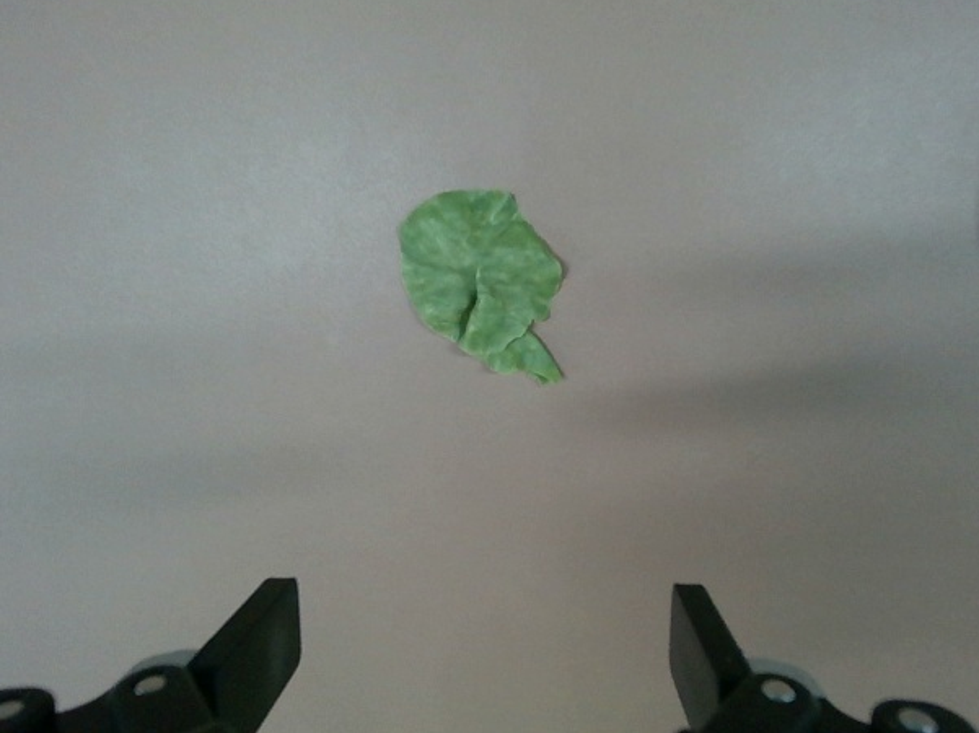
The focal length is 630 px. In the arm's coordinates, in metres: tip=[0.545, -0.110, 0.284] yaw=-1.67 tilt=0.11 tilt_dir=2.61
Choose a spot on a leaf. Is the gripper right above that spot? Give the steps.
Leaf: pixel (479, 271)
Spot straight below the gripper: (530, 388)
Offset right in the image: about -0.030 m
Offset up in the image: about 0.082 m
Image right, in the arm's axes = (cos(yaw), sin(yaw)) = (cos(-1.67), sin(-1.67)) = (-0.099, -0.995)
Image up, in the arm's axes = (-sin(yaw), cos(yaw)) = (0.995, -0.099)
Move = offset right * image right + offset up * image up = -0.030 * (-0.099, -0.995) + 0.082 * (0.995, -0.099) = (0.085, 0.022) m
New position = tip + move = (0.545, -0.110) + (0.085, 0.022) = (0.630, -0.088) m
Distance to move = sqrt(0.085^2 + 0.022^2) = 0.088 m
Lined up (within 0.02 m)? 0.088 >= 0.02, so no
